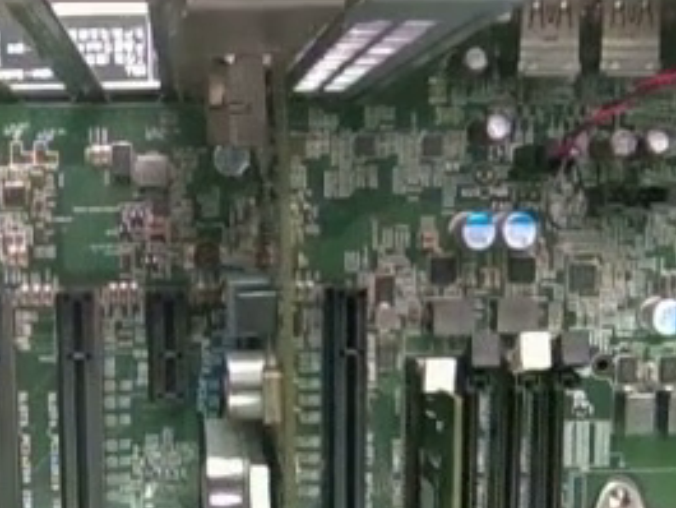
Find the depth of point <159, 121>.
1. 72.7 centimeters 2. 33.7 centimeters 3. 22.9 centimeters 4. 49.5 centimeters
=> 3
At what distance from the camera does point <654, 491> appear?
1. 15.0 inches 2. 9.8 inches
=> 2
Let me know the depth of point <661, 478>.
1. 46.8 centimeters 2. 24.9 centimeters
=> 2
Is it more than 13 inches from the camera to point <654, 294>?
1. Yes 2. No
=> 2
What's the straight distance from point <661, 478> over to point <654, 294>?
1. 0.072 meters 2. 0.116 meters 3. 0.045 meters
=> 3
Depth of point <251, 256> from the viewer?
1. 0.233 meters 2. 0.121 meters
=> 1
